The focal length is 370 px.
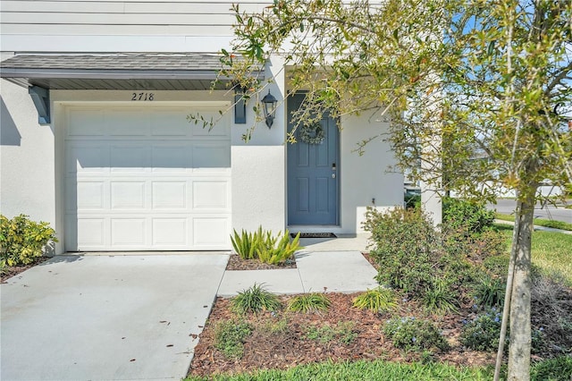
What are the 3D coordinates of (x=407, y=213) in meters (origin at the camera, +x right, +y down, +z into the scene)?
(1.69, 0.32, 5.19)

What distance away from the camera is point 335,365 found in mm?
2654

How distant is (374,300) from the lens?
375 centimetres

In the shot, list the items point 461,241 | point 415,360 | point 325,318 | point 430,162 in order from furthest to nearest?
point 461,241, point 325,318, point 415,360, point 430,162

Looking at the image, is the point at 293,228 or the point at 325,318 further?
the point at 293,228

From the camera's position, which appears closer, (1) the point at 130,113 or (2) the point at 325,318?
(2) the point at 325,318

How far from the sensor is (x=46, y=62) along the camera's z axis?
5.48 m

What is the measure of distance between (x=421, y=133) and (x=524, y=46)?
0.78 m

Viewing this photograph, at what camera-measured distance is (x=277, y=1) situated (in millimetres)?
1854

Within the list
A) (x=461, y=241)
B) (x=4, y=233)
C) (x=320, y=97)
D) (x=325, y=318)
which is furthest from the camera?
(x=4, y=233)

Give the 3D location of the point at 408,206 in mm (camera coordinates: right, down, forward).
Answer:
(2698, 343, 8164)

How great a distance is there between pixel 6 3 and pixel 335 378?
7.23 m

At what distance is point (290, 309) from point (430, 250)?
1.64m

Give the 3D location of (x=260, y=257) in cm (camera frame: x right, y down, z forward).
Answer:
(-38, 98, 550)

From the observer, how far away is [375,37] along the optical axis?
194cm

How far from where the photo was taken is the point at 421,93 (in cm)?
207

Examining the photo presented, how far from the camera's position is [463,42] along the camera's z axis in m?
1.70

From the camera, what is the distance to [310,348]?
9.71 ft

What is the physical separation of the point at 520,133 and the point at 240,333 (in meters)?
2.49

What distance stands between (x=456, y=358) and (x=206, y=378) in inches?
73.5

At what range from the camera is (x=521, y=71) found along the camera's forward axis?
1.39 metres

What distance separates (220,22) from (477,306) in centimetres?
542
